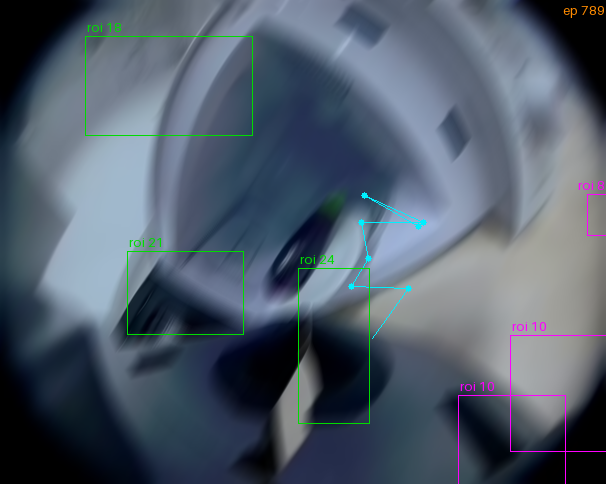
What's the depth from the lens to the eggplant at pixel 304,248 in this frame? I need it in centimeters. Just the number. 15.9
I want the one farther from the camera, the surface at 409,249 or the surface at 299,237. surface at 299,237
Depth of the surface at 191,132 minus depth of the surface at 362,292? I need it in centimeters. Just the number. -8.3
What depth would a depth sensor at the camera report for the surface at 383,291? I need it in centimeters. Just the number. 14.7
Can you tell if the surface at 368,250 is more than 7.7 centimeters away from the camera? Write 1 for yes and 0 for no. 1
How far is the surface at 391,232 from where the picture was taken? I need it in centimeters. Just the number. 13.4
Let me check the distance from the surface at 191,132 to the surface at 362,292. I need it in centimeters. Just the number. 21.2
